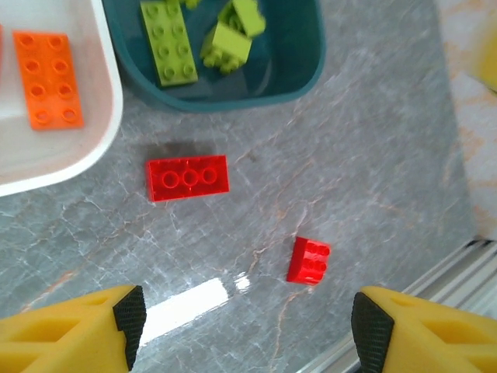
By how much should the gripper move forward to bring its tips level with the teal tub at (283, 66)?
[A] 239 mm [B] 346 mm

[A] 239 mm

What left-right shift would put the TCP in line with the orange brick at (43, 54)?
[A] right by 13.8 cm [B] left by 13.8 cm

[B] left by 13.8 cm

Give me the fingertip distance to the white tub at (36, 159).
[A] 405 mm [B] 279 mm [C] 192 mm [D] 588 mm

[C] 192 mm

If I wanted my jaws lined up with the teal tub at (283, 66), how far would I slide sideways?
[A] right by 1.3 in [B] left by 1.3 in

[A] right by 1.3 in

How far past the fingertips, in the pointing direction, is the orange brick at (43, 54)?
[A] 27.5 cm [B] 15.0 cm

[B] 15.0 cm

